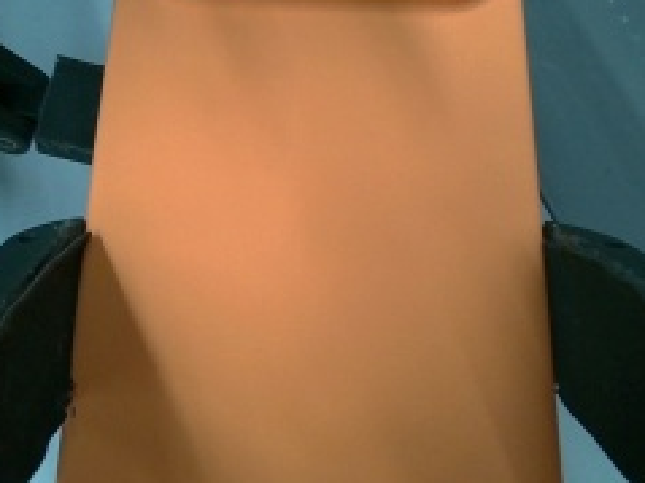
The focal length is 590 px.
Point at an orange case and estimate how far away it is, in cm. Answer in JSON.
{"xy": [311, 368], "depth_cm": 7.8}
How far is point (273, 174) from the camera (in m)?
0.085
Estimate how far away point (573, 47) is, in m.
0.189
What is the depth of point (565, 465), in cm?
15.2
